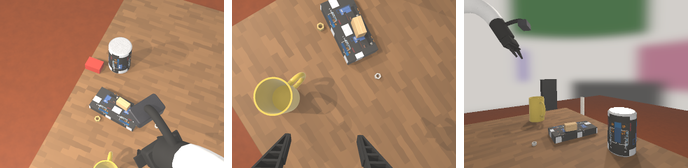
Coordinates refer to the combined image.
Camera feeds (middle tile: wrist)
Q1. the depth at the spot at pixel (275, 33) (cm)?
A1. 37.9 centimeters

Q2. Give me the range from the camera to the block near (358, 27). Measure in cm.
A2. 36.7 centimeters

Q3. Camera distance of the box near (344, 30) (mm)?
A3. 383 millimeters

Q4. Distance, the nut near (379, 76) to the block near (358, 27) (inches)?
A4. 4.9 inches

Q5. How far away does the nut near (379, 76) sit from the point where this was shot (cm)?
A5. 40.2 centimeters

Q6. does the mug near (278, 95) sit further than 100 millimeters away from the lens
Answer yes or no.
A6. Yes

